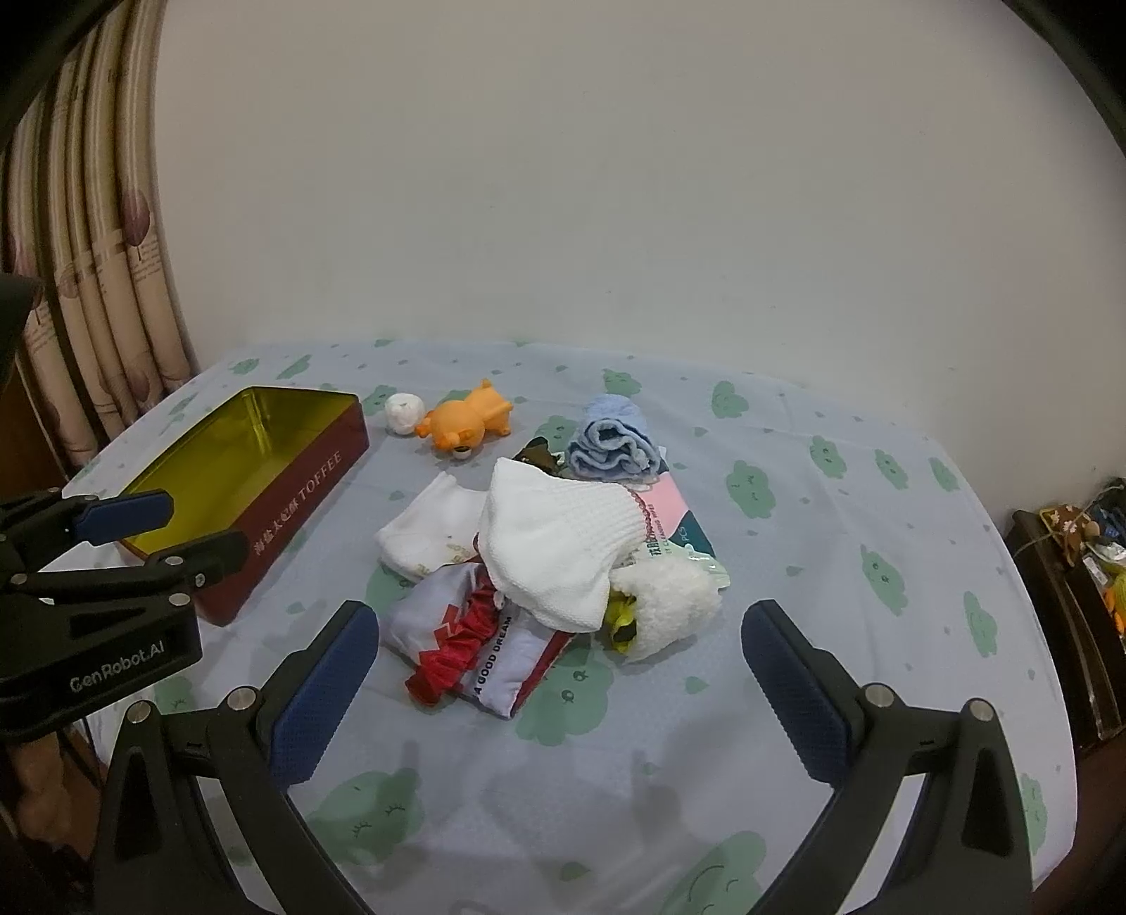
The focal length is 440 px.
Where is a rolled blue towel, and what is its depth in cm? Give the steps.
Pixel: (613, 444)
Opposite edges: (572, 437), (649, 437)
Span in the image = 649 - 572 = 77 px
Actual span ≈ 5.3 cm
Depth = focal length * actual span / span in the image = 440 * 5.3 / 77 = 30.3 cm
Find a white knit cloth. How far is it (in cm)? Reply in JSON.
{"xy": [557, 557], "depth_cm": 20.4}
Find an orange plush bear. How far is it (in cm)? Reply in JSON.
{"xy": [469, 423], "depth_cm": 35.6}
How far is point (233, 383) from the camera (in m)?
0.501
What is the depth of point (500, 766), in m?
0.176
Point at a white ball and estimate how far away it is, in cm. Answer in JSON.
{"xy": [403, 412], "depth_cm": 38.5}
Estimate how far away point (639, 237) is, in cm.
44.0
